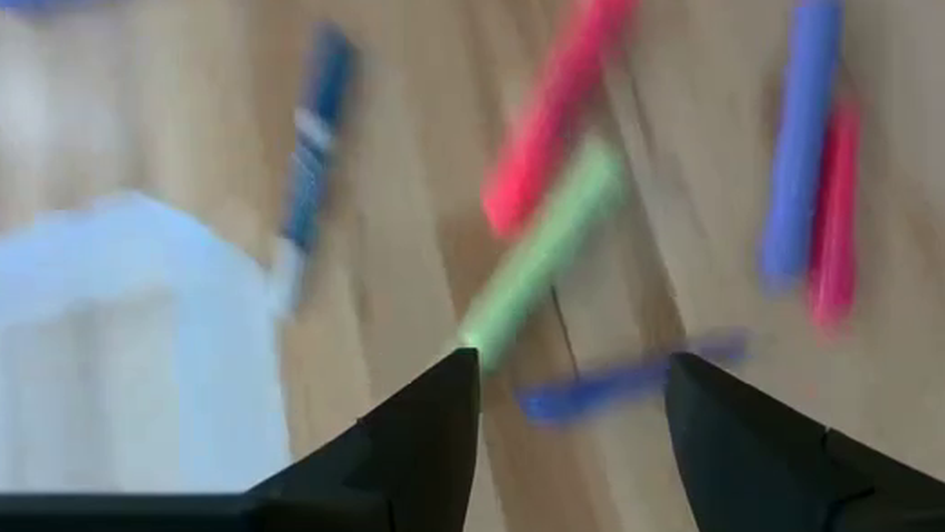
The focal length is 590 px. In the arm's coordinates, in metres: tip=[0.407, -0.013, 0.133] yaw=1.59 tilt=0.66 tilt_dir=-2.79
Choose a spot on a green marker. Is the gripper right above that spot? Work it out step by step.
Green marker: pixel (536, 257)
Going straight down, the gripper lands at: (638, 412)
Error right in the image ≈ -0.035 m
Error up in the image ≈ 0.058 m
Image right, in the arm's axes = (cos(yaw), sin(yaw)) = (cos(1.59), sin(1.59)) = (-0.019, 1.000)
Image up, in the arm's axes = (-sin(yaw), cos(yaw)) = (-1.000, -0.019)
Move = error right × image right + error up × image up = -0.035 × (-0.019, 1.000) + 0.058 × (-1.000, -0.019) = (-0.057, -0.036) m
Target = tip + move = (0.407, -0.013) + (-0.057, -0.036) = (0.350, -0.049) m
Distance to move = √((-0.057)² + (-0.036)²) = 0.067 m
Lined up (within 0.02 m)? 0.067 ≥ 0.02, so no
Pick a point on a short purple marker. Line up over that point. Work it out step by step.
Short purple marker: pixel (627, 380)
Going straight down, the gripper lands at: (638, 412)
Error right in the image ≈ -0.004 m
Error up in the image ≈ 0.011 m
Image right, in the arm's axes = (cos(yaw), sin(yaw)) = (cos(1.59), sin(1.59)) = (-0.019, 1.000)
Image up, in the arm's axes = (-sin(yaw), cos(yaw)) = (-1.000, -0.019)
Move = error right × image right + error up × image up = -0.004 × (-0.019, 1.000) + 0.011 × (-1.000, -0.019) = (-0.011, -0.004) m
Target = tip + move = (0.407, -0.013) + (-0.011, -0.004) = (0.396, -0.017) m
Distance to move = √((-0.011)² + (-0.004)²) = 0.012 m
Lined up to begin with (within 0.02 m)? 0.012 < 0.02, so yes
